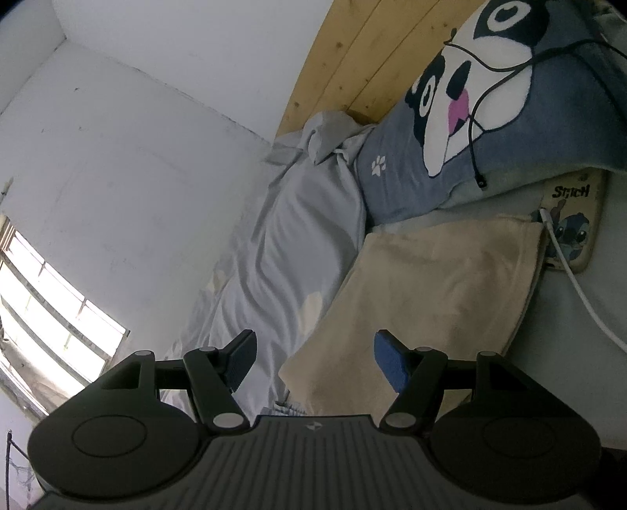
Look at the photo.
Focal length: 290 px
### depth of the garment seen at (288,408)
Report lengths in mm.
493 millimeters

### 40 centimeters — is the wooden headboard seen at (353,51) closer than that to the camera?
no

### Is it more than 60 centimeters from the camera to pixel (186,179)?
yes

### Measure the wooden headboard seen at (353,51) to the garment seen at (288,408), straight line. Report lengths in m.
0.814 meters

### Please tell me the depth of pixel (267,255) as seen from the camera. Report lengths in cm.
79.0 centimeters

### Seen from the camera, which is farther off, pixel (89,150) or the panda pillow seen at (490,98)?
pixel (89,150)

